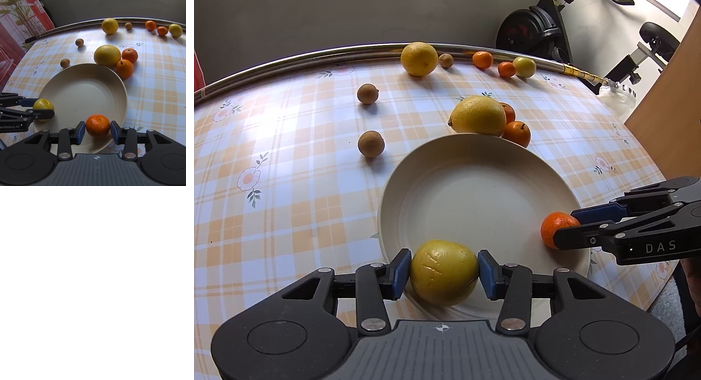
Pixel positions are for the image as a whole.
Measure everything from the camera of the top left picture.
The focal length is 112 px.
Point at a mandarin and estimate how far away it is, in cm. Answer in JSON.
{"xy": [98, 126], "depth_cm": 13.5}
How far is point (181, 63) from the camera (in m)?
0.20
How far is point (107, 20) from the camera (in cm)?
28.8
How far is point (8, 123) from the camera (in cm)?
10.8
